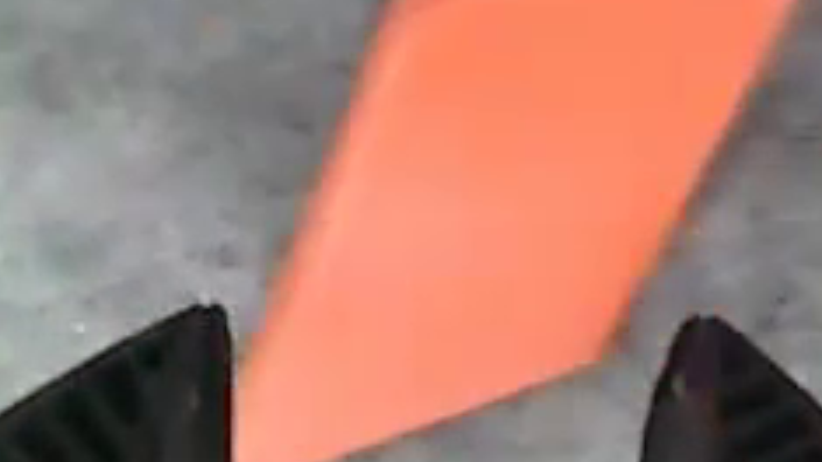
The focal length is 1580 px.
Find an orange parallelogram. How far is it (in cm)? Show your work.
Location: (554, 82)
Opposite edges: (376, 40), (682, 210)
Apparent span = sqrt((682 - 376)**2 + (210 - 40)**2) = 350 px
Physical span ~ 2.8 cm
Depth = focal length * physical span / apparent span = 1580 * 2.8 / 350 = 12.6 cm
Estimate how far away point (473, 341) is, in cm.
13.0
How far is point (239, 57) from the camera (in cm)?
12.5
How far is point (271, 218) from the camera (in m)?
0.132
